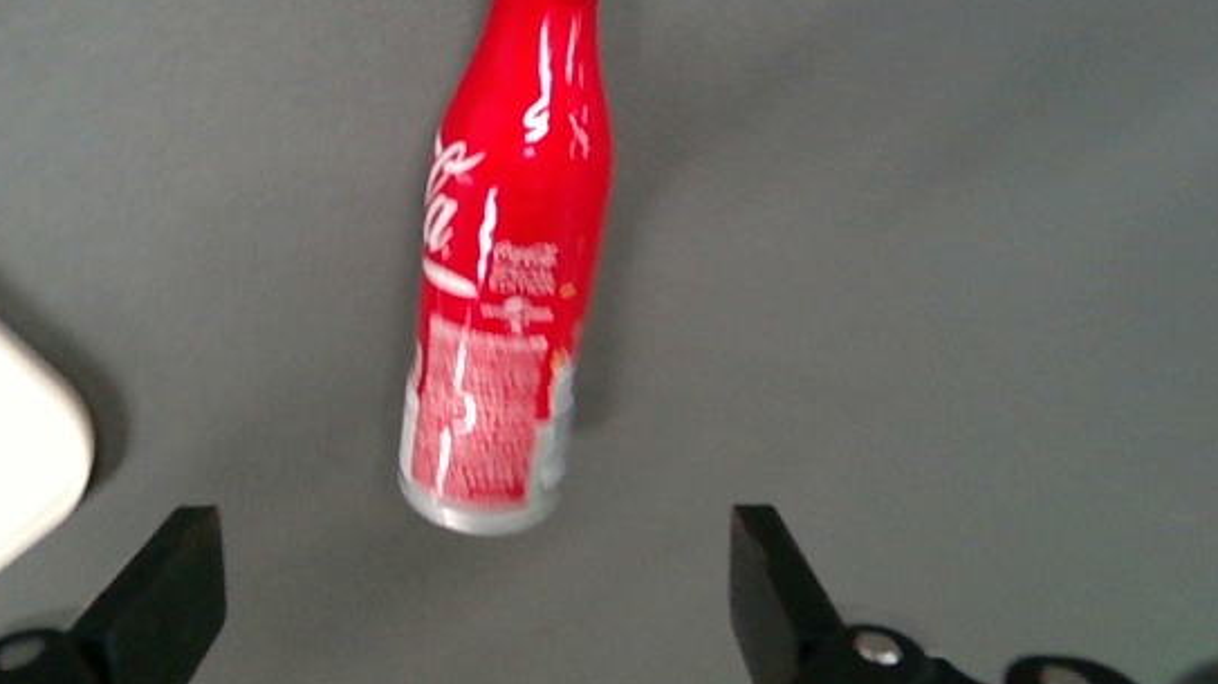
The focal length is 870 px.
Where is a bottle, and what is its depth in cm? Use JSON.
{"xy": [519, 185], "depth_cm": 21.2}
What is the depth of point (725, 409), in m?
0.297
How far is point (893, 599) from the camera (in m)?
0.327
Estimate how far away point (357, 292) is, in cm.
27.5
